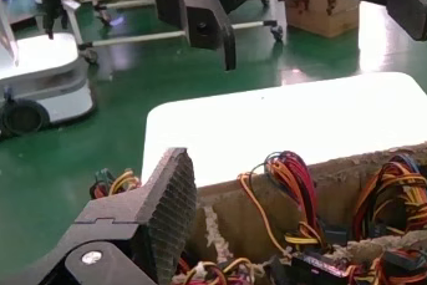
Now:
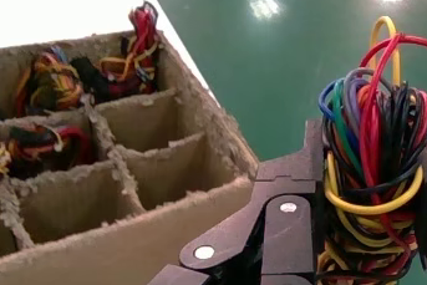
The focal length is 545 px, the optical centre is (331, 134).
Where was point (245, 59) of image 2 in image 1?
out of view
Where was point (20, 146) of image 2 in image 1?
[387, 274]
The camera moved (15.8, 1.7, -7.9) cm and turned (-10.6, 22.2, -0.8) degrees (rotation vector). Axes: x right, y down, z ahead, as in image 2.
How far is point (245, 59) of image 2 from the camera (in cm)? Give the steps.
Match in image 1: out of view, so can't triangulate
Depth by eye ≈ 234.4 cm
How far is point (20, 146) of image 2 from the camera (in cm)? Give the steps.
Match in image 1: (387, 274)
Lens distortion: small
Without the rotation = (387, 274) rotated by (10.6, -22.2, 0.8) degrees = (171, 171)
Shift in x = 171 - 20 = 151 px
Pixels from centre = 171 - 331 = -160 px
Depth = (focal length × move right - pixels from centre × move ahead) / shift = (545 × 15.8 - (-160) × (-7.9)) / 151 = (8611 - 1264) / 151 = 7347 / 151 = 48.7 cm
